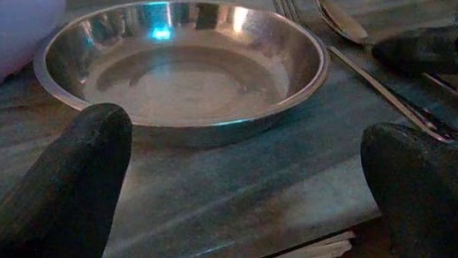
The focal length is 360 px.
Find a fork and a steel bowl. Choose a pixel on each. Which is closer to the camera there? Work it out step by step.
Fork: at (420, 117), depth ≈ 19.7 cm
Steel bowl: at (200, 72), depth ≈ 23.0 cm
Compare the depths: 19.7 < 23.0
Closer: fork
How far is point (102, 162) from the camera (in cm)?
7.9
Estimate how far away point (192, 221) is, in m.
0.139
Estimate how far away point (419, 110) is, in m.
0.203
